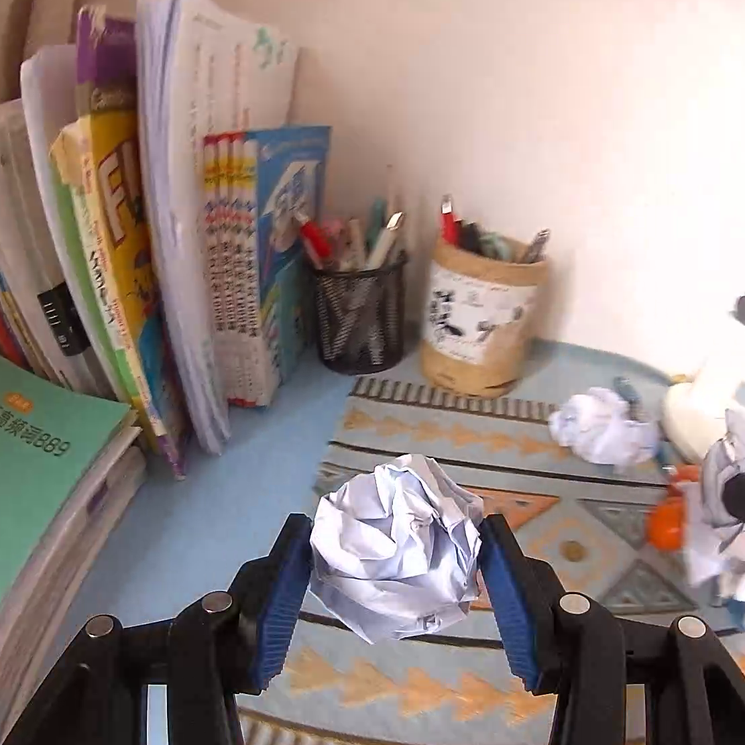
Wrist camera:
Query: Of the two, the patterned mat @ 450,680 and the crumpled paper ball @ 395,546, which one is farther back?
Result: the patterned mat
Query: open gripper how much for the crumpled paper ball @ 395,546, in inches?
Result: 1.8 in
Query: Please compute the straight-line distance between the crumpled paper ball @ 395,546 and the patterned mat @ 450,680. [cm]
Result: 11.9 cm
